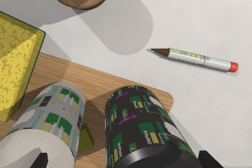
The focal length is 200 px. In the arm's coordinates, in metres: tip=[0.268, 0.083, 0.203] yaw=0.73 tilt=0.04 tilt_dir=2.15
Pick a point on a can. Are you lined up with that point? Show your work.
Can: at (147, 154)
Spot straight below the gripper: (112, 82)
Gap right in the image ≈ 0.016 m
Gap up in the image ≈ -0.006 m
Image right, in the arm's axes = (cos(yaw), sin(yaw)) = (cos(0.73), sin(0.73)) = (0.745, 0.667)
Image up, in the arm's axes = (-sin(yaw), cos(yaw)) = (-0.667, 0.745)
Move = gap right · image right + gap up · image up = 0.016 · (0.745, 0.667) + (-0.006) · (-0.667, 0.745) = (0.016, 0.006) m
Target = tip + move = (0.268, 0.083) + (0.016, 0.006) = (0.284, 0.089) m
Distance to move = √(0.016² + 0.006²) = 0.017 m
Lined up (within 0.02 m)? 0.017 < 0.02, so yes
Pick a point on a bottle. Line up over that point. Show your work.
Bottle: at (32, 138)
Spot straight below the gripper: (112, 82)
Gap right in the image ≈ -0.055 m
Gap up in the image ≈ 0.002 m
Image right, in the arm's axes = (cos(yaw), sin(yaw)) = (cos(0.73), sin(0.73)) = (0.745, 0.667)
Image up, in the arm's axes = (-sin(yaw), cos(yaw)) = (-0.667, 0.745)
Move = gap right · image right + gap up · image up = -0.055 · (0.745, 0.667) + 0.002 · (-0.667, 0.745) = (-0.042, -0.035) m
Target = tip + move = (0.268, 0.083) + (-0.042, -0.035) = (0.226, 0.048) m
Distance to move = √((-0.042)² + (-0.035)²) = 0.055 m
Lined up already (within 0.02 m)? 0.055 ≥ 0.02, so no
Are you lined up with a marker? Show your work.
Marker: at (197, 59)
Spot straight below the gripper: (112, 82)
Gap right in the image ≈ 0.091 m
Gap up in the image ≈ 0.028 m
Image right, in the arm's axes = (cos(yaw), sin(yaw)) = (cos(0.73), sin(0.73)) = (0.745, 0.667)
Image up, in the arm's axes = (-sin(yaw), cos(yaw)) = (-0.667, 0.745)
Move = gap right · image right + gap up · image up = 0.091 · (0.745, 0.667) + 0.028 · (-0.667, 0.745) = (0.049, 0.082) m
Target = tip + move = (0.268, 0.083) + (0.049, 0.082) = (0.317, 0.165) m
Distance to move = √(0.049² + 0.082²) = 0.096 m
Lined up (within 0.02 m)? 0.096 ≥ 0.02, so no
